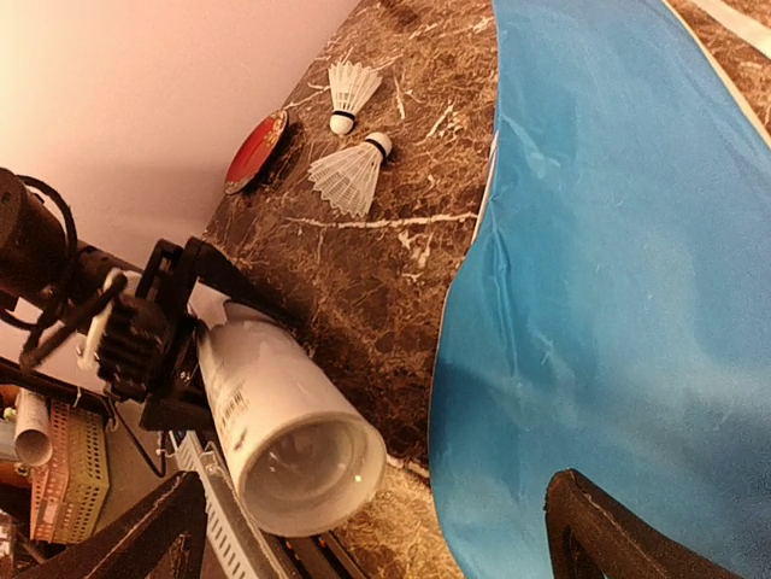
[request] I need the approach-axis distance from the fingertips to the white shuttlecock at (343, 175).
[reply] about 27.6 centimetres
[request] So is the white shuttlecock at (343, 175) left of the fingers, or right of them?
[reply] left
